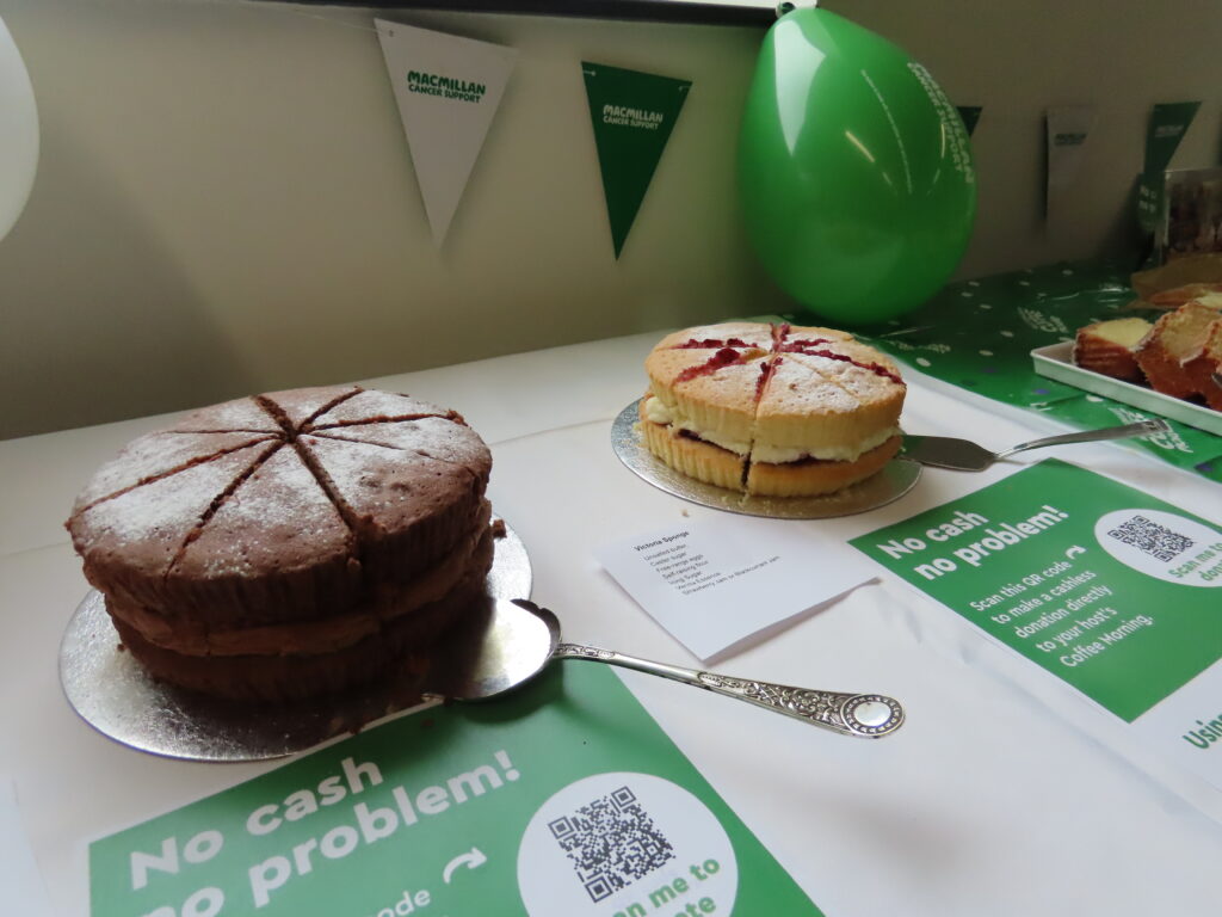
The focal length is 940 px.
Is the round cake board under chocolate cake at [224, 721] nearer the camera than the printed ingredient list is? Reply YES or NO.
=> YES.
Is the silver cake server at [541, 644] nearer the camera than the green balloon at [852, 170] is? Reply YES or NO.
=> YES.
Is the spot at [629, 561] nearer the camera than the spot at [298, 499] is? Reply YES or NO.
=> NO.
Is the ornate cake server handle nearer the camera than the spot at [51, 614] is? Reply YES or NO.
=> YES.
